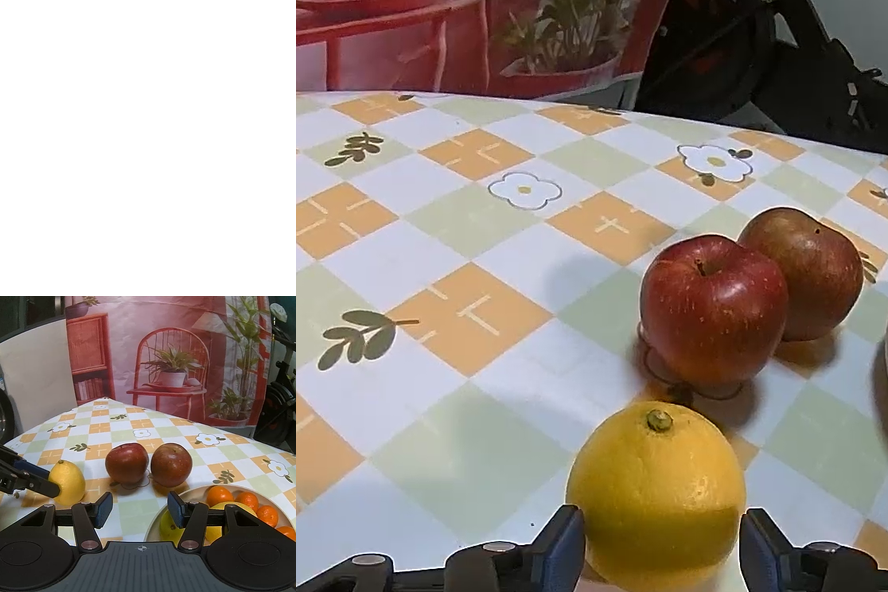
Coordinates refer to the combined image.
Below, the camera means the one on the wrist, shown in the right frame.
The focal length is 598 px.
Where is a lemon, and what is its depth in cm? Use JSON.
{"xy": [657, 500], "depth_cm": 14.9}
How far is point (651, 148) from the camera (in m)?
0.411
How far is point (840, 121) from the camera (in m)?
1.161
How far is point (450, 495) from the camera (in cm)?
20.0
